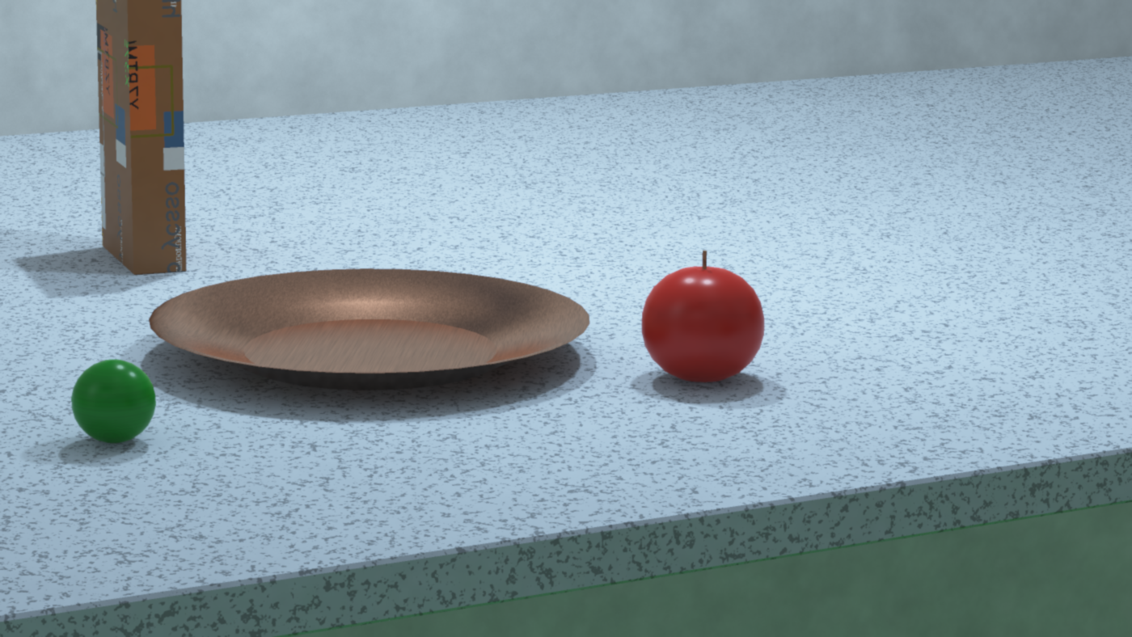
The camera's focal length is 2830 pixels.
Operator: Along the camera's depth axis, how much farther is pixel (403,228) than the ball at (113,401)? I need it in metres. Just the number.
Robot: 0.55
Operator: For this image, is the camera closer to pixel (682,528) or not, when compared with the plate at (369,326)? Answer yes or no.
Robot: Yes
Operator: What's the depth of pixel (425,434) in this frame? I need it in metres. Just the number.
Robot: 1.47
Operator: From the viewpoint of this shot, is pixel (663,499) under 2 m away? Answer yes or no.
Robot: Yes
Operator: What's the distance from my viewpoint to pixel (835,524)? I need it in metres. Just the number.
Robot: 1.39
Operator: From this vantage point, how far off is pixel (737,268)? I need it in metres. Just the number.
Robot: 1.86
